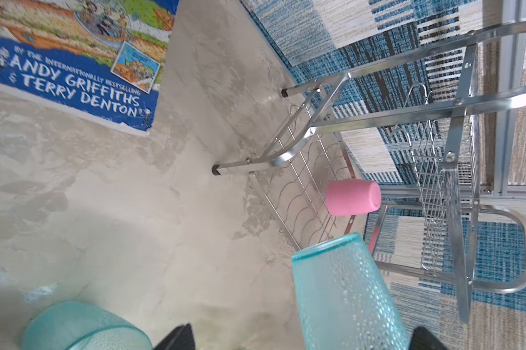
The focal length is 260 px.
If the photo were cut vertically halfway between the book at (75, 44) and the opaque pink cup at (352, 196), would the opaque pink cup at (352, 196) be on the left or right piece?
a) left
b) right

b

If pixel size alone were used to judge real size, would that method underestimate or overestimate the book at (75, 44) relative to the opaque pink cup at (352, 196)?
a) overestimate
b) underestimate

a

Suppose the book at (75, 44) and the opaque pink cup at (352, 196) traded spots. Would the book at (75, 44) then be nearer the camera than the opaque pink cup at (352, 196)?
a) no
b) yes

a

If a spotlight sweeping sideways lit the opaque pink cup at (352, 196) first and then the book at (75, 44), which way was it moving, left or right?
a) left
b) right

a

